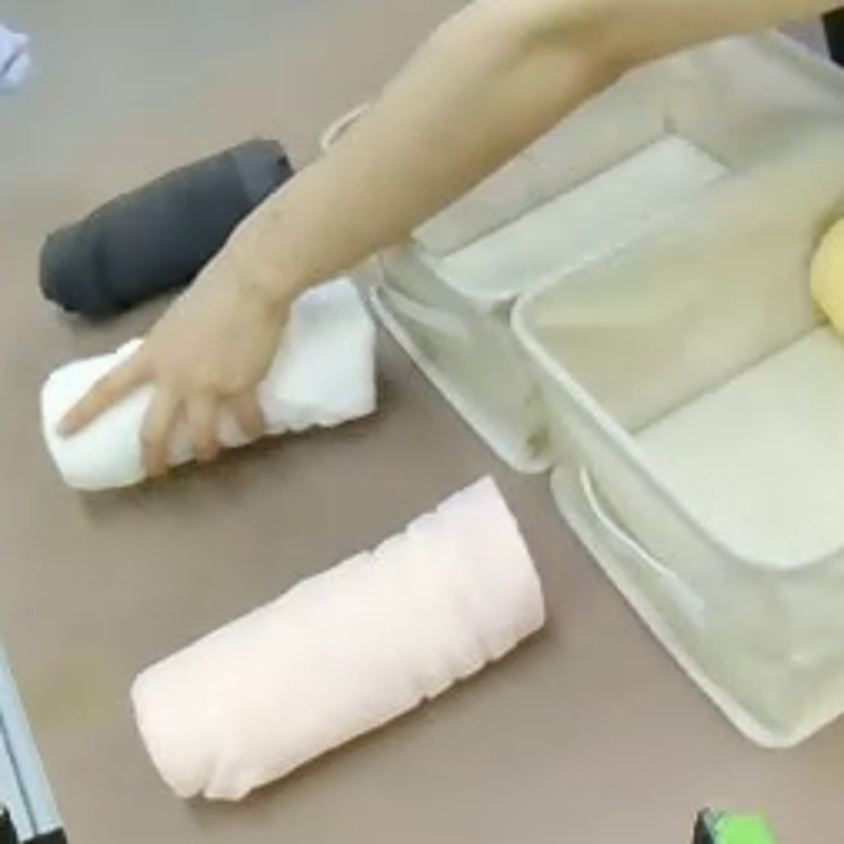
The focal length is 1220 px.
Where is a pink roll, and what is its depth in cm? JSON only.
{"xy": [378, 635], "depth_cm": 59.1}
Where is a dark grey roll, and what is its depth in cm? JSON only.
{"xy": [148, 238], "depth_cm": 87.6}
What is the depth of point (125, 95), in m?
2.916
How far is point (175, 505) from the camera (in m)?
0.778
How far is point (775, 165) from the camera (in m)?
0.612
